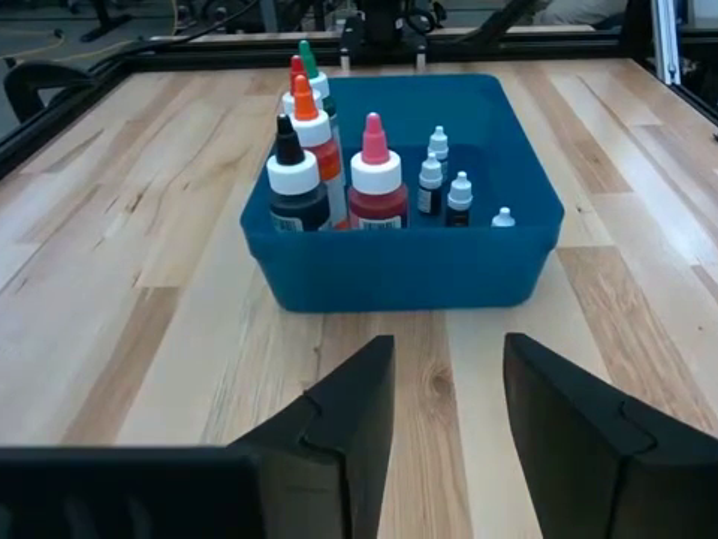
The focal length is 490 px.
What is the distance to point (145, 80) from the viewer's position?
70.8cm

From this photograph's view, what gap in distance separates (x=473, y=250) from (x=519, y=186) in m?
0.104

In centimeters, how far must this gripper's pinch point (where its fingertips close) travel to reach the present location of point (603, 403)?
4.3

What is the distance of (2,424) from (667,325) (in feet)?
1.264

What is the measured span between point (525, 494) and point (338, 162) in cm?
23.0

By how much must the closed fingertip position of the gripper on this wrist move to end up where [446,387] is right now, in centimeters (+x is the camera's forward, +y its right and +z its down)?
(15.8, 2.8, 4.5)

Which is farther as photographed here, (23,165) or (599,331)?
(23,165)

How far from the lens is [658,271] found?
322 millimetres

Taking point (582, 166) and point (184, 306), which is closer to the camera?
point (184, 306)

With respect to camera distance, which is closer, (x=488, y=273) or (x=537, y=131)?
(x=488, y=273)

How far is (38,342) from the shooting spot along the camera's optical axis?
1.053 ft

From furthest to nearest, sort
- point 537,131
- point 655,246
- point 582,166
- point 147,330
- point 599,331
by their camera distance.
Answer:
1. point 537,131
2. point 582,166
3. point 655,246
4. point 147,330
5. point 599,331

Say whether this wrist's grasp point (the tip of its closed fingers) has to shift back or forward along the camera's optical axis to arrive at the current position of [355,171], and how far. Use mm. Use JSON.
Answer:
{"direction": "forward", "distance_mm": 158}

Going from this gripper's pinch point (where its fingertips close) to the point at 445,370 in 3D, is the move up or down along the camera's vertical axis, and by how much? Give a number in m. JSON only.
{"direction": "down", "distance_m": 0.038}

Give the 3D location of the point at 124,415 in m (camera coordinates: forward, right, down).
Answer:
(0.272, -0.125, 0.079)

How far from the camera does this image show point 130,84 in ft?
2.293

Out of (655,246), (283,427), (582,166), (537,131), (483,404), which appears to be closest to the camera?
(283,427)

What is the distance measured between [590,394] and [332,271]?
22.7 centimetres

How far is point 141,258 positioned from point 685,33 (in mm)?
794

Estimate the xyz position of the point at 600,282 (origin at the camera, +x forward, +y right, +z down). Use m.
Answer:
(0.319, 0.167, 0.009)

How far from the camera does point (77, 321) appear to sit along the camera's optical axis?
33.3 cm

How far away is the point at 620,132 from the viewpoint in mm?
491

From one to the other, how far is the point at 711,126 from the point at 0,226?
69.2 centimetres

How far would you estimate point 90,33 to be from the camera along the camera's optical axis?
4.085m

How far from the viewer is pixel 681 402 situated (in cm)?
24.3

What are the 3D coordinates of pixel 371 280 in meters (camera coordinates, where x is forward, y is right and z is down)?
(0.295, 0.008, 0.007)

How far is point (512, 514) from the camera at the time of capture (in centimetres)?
21.0
